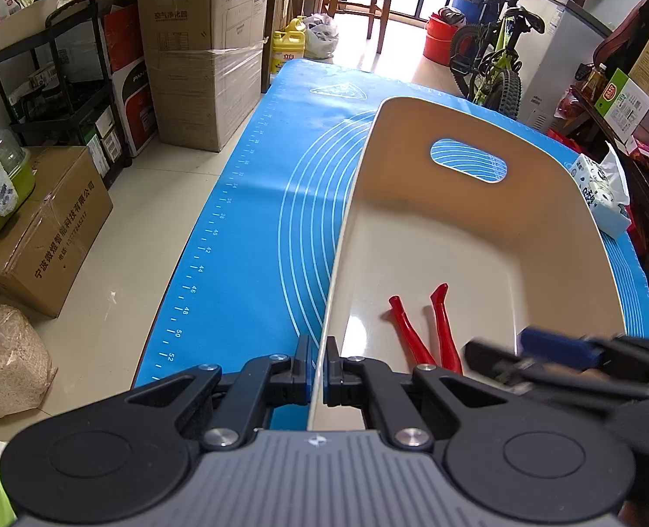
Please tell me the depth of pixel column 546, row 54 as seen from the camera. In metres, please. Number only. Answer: 0.961
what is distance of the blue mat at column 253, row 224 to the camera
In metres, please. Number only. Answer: 0.294
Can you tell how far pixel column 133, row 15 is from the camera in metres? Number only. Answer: 0.592
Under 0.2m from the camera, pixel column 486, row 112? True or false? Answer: False.
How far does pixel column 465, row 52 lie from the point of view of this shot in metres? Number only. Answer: 1.417
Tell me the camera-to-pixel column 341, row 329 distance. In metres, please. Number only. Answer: 0.245
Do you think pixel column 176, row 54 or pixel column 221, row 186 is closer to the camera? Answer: pixel column 221, row 186
